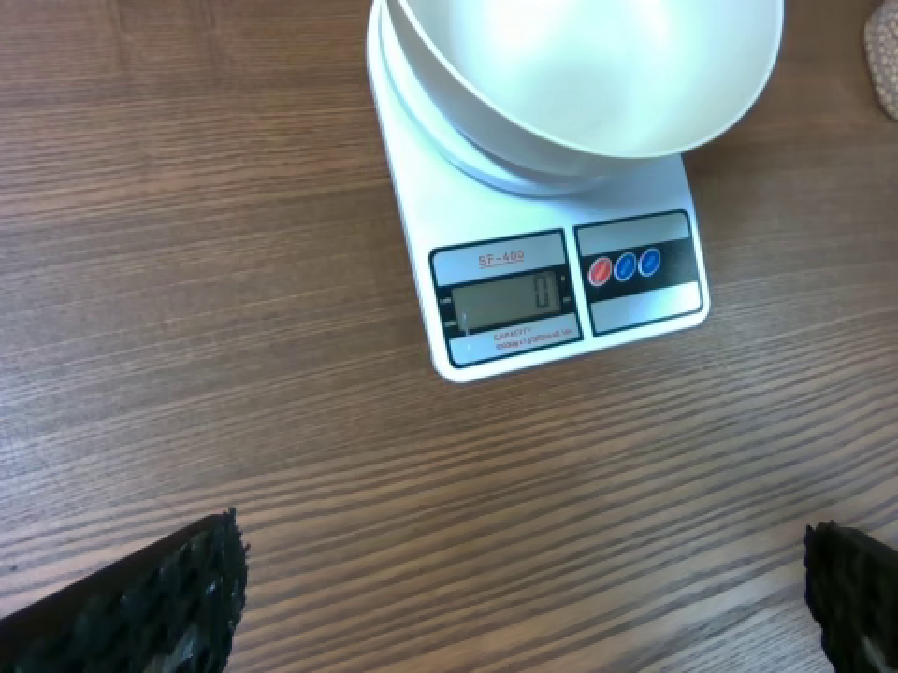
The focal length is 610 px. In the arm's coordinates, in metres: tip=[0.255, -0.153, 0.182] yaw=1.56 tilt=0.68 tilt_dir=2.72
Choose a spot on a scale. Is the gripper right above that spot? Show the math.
Scale: at (558, 264)
Where the gripper would land: (407, 472)
Offset right in the picture: about 0.065 m
Offset up in the picture: about 0.100 m
Picture right, in the arm's axes = (cos(yaw), sin(yaw)) = (cos(1.56), sin(1.56)) = (0.011, 1.000)
Picture up, in the arm's axes = (-sin(yaw), cos(yaw)) = (-1.000, 0.011)
Move = offset right * picture right + offset up * picture up = 0.065 * (0.011, 1.000) + 0.100 * (-1.000, 0.011) = (-0.099, 0.066) m
Target = tip + move = (0.255, -0.153) + (-0.099, 0.066) = (0.156, -0.087) m
Distance to move = sqrt((-0.099)^2 + 0.066^2) = 0.119 m
Lined up (within 0.02 m)? 0.119 >= 0.02, so no
